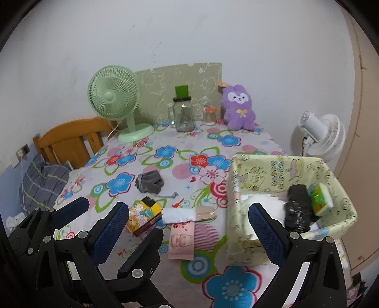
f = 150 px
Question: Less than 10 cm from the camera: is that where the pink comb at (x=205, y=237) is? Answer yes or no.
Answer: no

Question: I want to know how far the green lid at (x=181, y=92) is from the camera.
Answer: 51.5 cm

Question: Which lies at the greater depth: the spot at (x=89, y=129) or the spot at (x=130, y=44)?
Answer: the spot at (x=89, y=129)

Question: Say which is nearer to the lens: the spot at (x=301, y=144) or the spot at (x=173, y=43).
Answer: the spot at (x=173, y=43)

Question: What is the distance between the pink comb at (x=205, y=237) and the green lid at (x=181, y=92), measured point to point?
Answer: 49.5 cm

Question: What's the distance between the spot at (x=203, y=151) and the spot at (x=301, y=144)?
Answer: 75.0 cm

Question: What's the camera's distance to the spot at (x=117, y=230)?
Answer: 8.7 cm

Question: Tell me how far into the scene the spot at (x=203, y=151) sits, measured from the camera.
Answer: 45.5 cm

